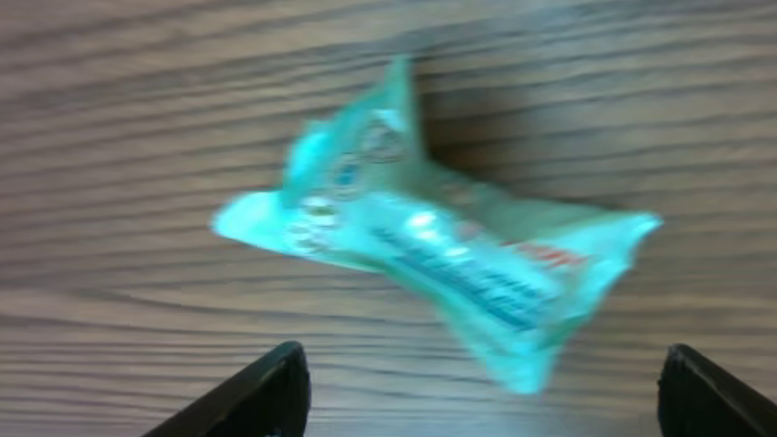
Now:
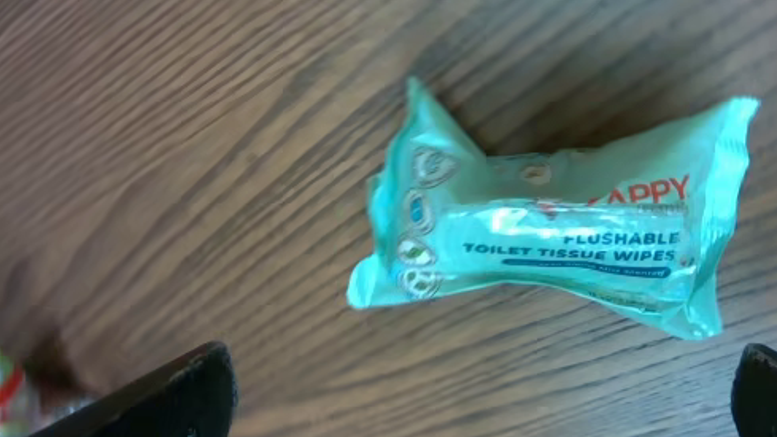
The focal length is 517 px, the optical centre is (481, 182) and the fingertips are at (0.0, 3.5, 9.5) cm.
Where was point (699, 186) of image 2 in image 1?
[586, 269]
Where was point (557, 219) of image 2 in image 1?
[468, 243]
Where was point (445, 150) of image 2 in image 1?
[399, 135]
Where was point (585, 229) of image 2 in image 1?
[485, 263]
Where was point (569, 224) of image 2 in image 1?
[475, 252]
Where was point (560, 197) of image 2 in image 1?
[484, 227]
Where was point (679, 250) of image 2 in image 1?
[547, 313]
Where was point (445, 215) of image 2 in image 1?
[373, 193]
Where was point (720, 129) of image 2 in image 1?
[627, 232]
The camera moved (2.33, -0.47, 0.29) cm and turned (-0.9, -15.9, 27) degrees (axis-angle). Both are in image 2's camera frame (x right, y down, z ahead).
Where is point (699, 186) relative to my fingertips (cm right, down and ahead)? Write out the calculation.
Match in image 1: (586, 269)
Lens distortion: small
Corrected for the turn = (586, 269) rotated by (0.9, 15.9, -27) degrees = (774, 171)
Disparity in x = 774 - 699 = 75 px
Pixels from centre = 774 - 481 = 293 px
Depth = (focal length · move right - pixels from centre · move ahead) / disparity = (517 · 2.33 - 293 · 0.29) / 75 = (1204.61 - 84.97) / 75 = 1119.64 / 75 = 14.9 cm
Right of the camera = (x - centre x) · depth / focal length = (699 - 481) · 14.9 / 517 = 6.3 cm
Down from the camera = (y - centre y) · depth / focal length = (186 - 182) · 14.9 / 517 = 0.1 cm
From the fingertips = (right, down, depth) - fingertips = (6.3, 0.1, 14.9) - (0.0, 3.5, 9.5) = (6.3, -3.4, 5.4) cm
Between the fingers? no
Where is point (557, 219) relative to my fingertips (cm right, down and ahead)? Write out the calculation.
Match in image 1: (468, 243)
Lens distortion: small
Corrected for the turn = (468, 243) rotated by (0.9, 15.9, -27) degrees = (638, 202)
Disparity in x = 638 - 557 = 81 px
Pixels from centre = 638 - 481 = 157 px
Depth = (focal length · move right - pixels from centre · move ahead) / disparity = (517 · 2.33 - 157 · 0.29) / 81 = (1204.61 - 45.53) / 81 = 1159.08 / 81 = 14.3 cm
Right of the camera = (x - centre x) · depth / focal length = (557 - 481) · 14.3 / 517 = 2.1 cm
Down from the camera = (y - centre y) · depth / focal length = (219 - 182) · 14.3 / 517 = 1.0 cm
From the fingertips = (right, down, depth) - fingertips = (2.1, 1.0, 14.3) - (0.0, 3.5, 9.5) = (2.1, -2.5, 4.8) cm
Between the fingers? no
